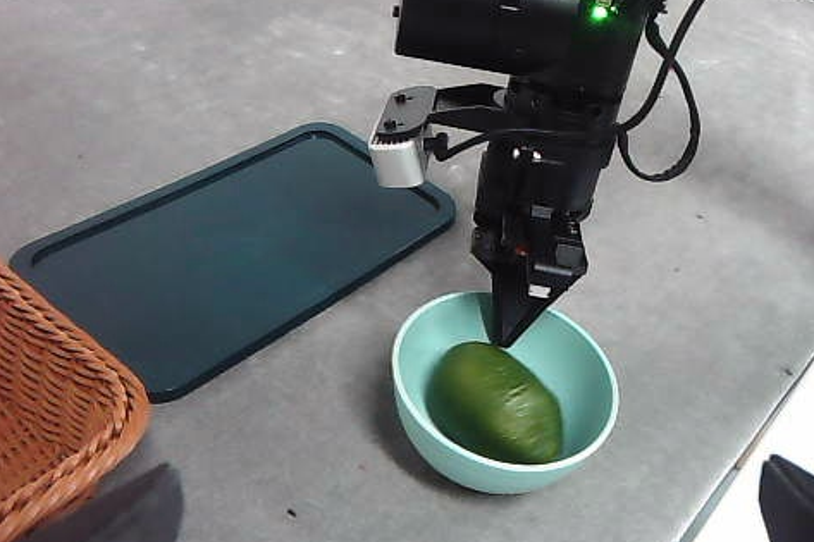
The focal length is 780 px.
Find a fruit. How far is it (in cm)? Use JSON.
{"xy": [498, 400], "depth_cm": 40.7}
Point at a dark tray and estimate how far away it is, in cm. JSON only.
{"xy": [238, 250], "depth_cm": 53.0}
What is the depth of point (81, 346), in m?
0.378
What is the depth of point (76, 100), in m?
0.644
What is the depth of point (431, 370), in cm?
44.9
